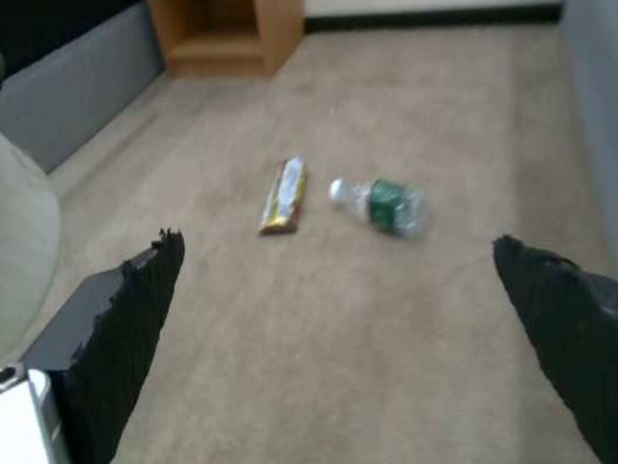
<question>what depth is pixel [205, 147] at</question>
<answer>The depth is 97.3 cm.</answer>
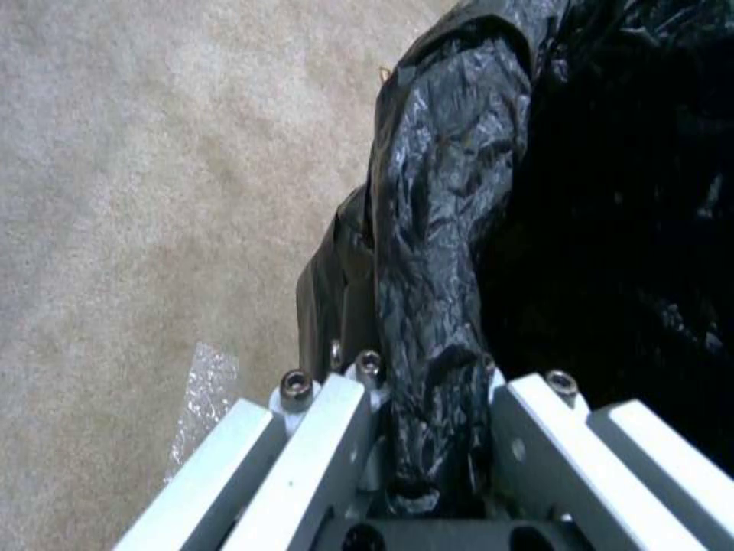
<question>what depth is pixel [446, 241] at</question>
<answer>The depth is 9.9 cm.</answer>
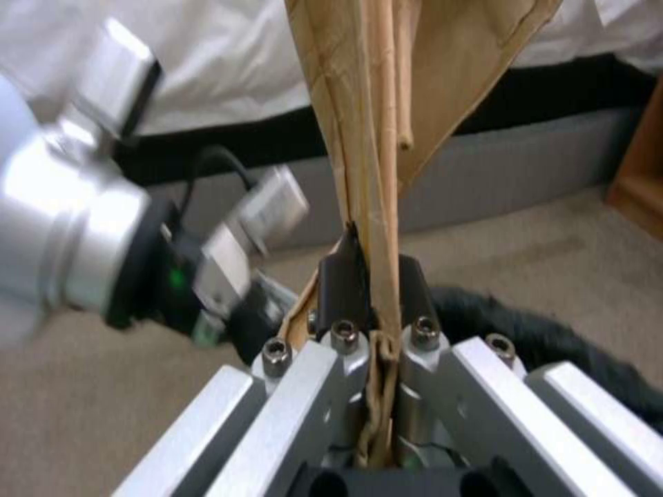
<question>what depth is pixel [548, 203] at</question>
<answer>The depth is 100.4 cm.</answer>
